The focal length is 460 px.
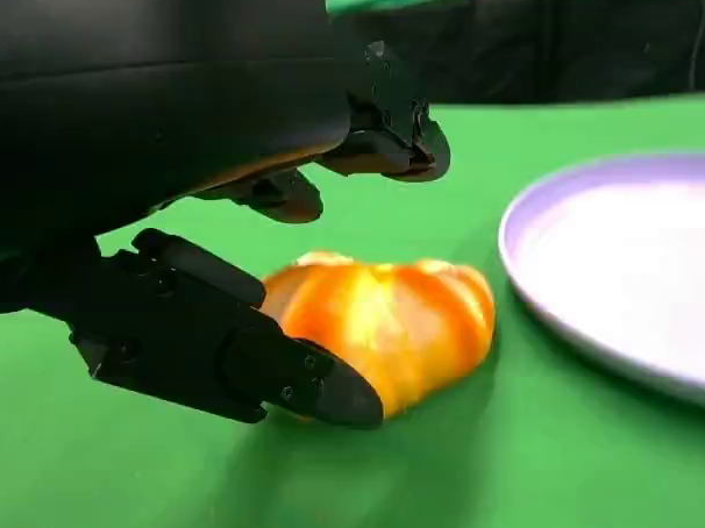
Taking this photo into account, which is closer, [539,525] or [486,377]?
[539,525]

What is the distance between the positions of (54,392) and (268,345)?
0.599ft

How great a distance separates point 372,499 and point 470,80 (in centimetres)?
95.5

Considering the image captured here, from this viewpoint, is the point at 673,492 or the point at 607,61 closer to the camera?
the point at 673,492

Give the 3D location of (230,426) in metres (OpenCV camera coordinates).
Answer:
(-0.050, 0.067, 0.187)

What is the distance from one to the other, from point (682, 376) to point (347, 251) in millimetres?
193

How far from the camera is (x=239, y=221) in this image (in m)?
0.38

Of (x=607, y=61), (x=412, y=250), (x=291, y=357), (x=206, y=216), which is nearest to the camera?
(x=291, y=357)

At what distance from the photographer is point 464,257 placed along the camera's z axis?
0.879 feet

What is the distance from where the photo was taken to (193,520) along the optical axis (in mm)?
154

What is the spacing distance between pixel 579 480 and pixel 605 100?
2.902 feet

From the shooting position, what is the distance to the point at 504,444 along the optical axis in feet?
0.52

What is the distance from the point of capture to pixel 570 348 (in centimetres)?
19.2

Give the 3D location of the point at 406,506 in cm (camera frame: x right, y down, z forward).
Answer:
(1.7, 7.8, 14.6)

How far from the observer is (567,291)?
0.22 m

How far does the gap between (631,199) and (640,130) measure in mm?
180

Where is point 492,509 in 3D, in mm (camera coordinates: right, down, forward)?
(44, 77, 140)

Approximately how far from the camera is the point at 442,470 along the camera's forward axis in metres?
0.15

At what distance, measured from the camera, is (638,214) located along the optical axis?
26.2 cm

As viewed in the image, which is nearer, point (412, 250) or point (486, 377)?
point (486, 377)

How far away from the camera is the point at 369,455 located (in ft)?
0.54

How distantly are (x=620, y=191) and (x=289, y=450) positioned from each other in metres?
0.24

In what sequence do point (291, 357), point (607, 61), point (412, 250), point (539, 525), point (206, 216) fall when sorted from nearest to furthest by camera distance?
point (291, 357) → point (539, 525) → point (412, 250) → point (206, 216) → point (607, 61)
